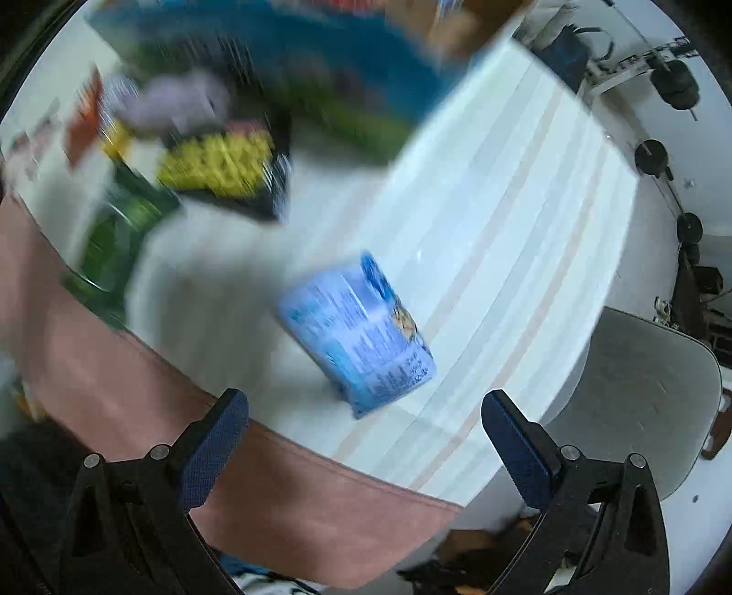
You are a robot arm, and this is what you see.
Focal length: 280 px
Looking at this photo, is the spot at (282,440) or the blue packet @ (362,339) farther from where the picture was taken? The spot at (282,440).
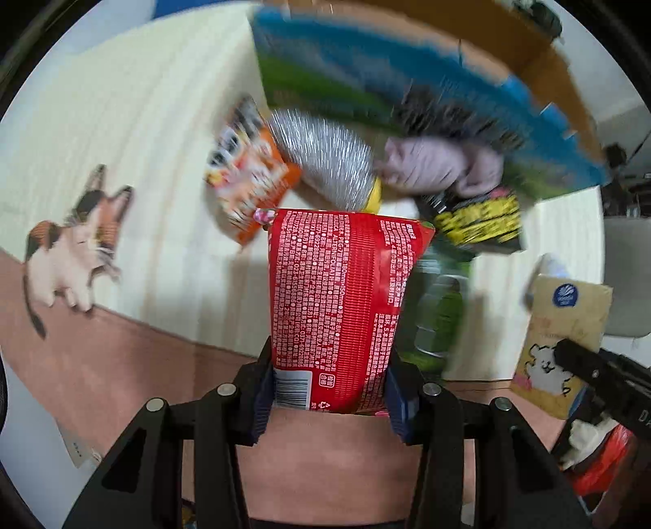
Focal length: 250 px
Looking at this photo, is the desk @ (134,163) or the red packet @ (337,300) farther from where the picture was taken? The desk.
